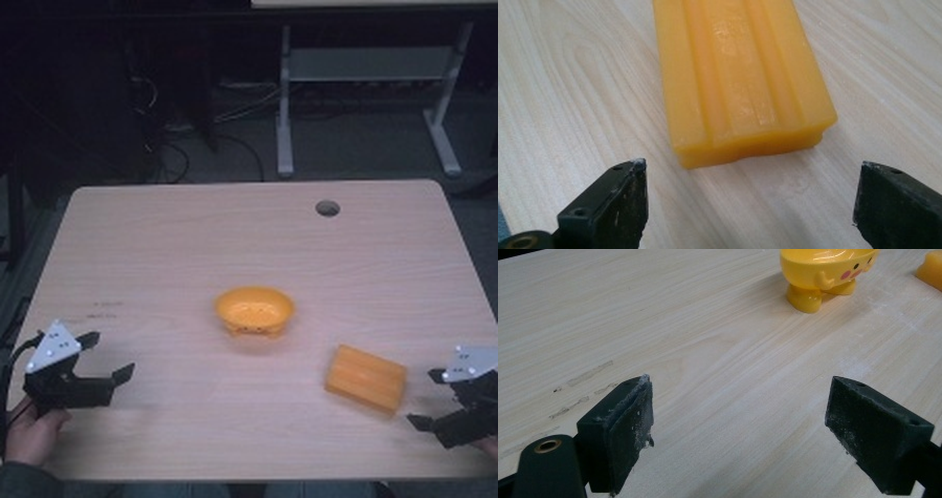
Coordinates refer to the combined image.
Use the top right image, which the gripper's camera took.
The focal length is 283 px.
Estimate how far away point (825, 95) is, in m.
0.125
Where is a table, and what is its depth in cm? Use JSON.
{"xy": [903, 77], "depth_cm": 16.1}
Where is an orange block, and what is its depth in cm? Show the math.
Pixel: (741, 77)
Endpoints: (661, 85), (816, 63)
Size in pixels = √((816 - 661)² + (85 - 63)²) = 157 px
Real size ≈ 7.2 cm
Distance from the camera = focal length · real size / size in pixels = 283 · 7.2 / 157 = 13.0 cm
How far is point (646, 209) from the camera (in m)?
0.093
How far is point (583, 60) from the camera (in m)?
0.169
